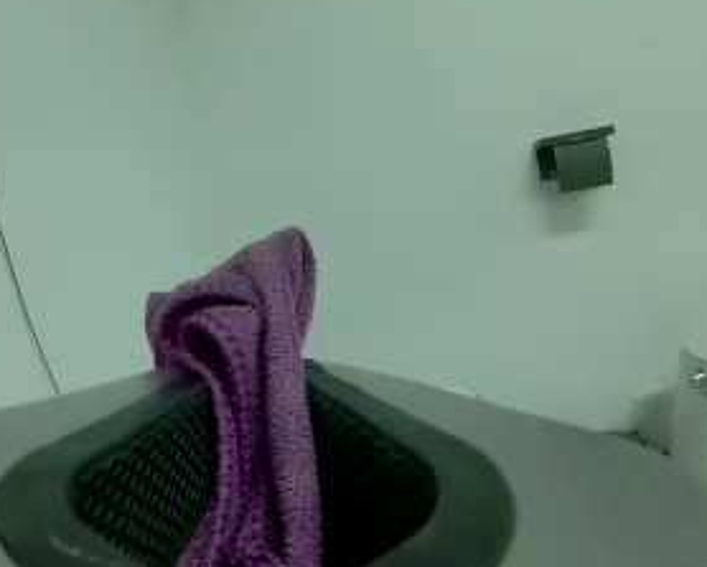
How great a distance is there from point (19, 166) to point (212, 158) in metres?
0.668

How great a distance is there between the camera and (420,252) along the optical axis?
3.583ft

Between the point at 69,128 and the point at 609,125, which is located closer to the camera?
the point at 69,128

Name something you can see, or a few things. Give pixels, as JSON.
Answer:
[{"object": "cloth", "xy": [242, 474]}]

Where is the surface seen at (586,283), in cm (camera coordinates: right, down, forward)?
(60.9, 2.5, 100.0)

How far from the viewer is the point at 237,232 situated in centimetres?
122.9

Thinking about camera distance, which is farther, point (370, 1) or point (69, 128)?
point (370, 1)

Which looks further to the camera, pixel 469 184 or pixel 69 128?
pixel 469 184

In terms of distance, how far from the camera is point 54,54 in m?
0.639

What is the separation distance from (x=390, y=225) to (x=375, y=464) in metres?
1.033

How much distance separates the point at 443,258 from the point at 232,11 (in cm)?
106.0

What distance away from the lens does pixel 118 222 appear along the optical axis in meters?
0.883

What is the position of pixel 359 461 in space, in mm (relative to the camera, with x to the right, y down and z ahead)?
(2, 42, 92)

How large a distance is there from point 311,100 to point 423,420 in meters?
1.133

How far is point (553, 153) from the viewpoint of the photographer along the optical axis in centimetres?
88.7

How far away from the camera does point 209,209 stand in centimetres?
124.0

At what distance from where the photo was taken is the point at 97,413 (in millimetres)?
77

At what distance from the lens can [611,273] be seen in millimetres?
976
